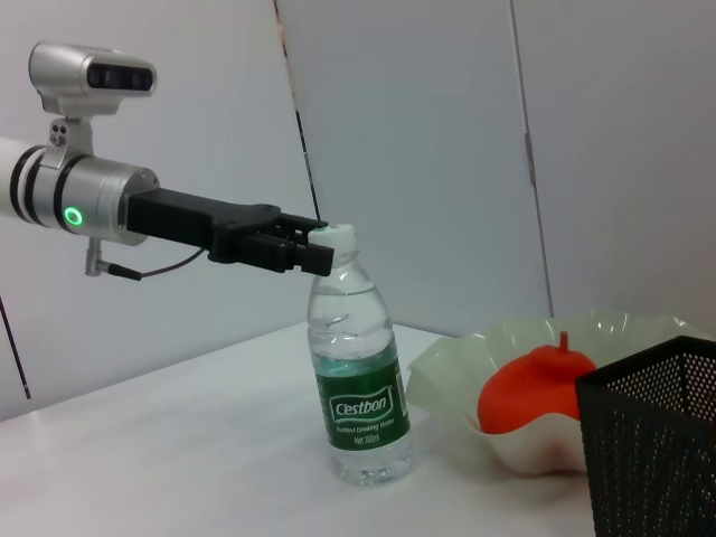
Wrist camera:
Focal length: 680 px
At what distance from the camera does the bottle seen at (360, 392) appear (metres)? 0.453 m.
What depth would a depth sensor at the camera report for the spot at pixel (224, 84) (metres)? 0.869 m.
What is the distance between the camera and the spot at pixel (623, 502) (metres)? 0.301 m.
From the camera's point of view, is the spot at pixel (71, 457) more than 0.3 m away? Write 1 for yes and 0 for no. 1
